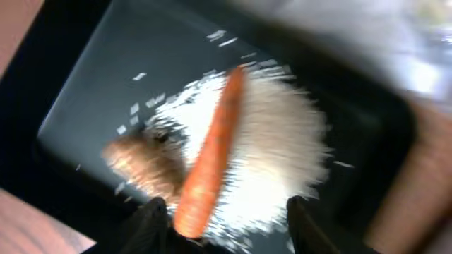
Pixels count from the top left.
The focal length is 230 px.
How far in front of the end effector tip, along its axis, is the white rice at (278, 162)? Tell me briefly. I'd say 3.4 inches.
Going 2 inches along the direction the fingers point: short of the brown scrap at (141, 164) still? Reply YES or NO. YES
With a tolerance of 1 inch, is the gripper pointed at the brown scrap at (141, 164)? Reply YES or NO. NO
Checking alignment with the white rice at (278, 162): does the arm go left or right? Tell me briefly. Looks like right.
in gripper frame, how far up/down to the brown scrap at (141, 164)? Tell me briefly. You'd move 1.3 inches down.
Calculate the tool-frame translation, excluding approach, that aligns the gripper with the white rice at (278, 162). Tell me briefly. Move 1.7 inches right and 1.5 inches down.
